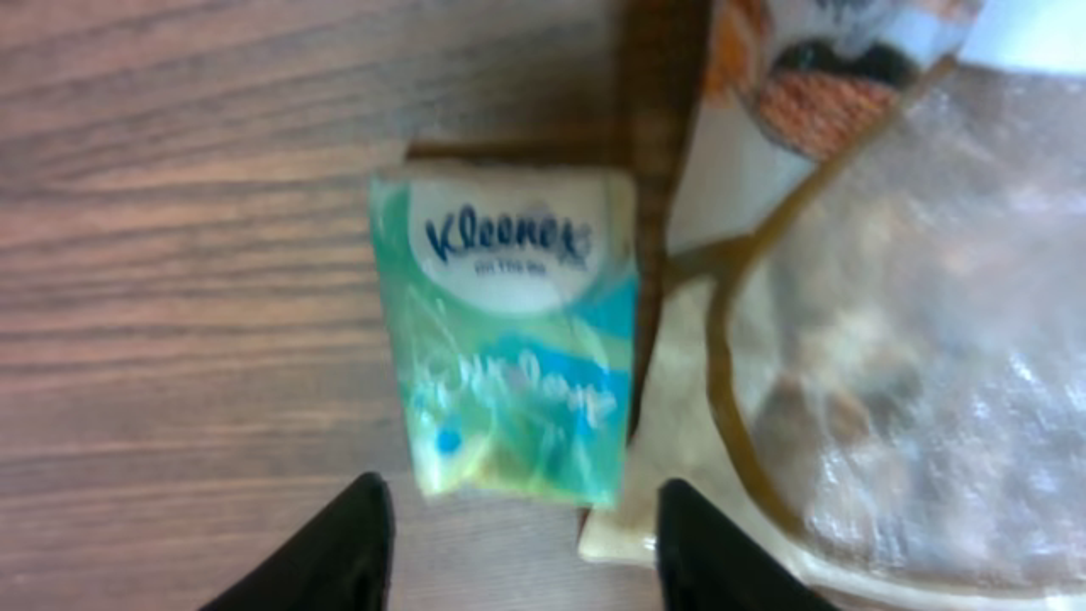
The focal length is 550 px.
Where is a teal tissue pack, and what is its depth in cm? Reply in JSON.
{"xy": [503, 240], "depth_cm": 10.0}
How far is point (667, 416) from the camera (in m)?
0.122
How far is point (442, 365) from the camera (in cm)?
11.2
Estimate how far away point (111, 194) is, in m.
0.125
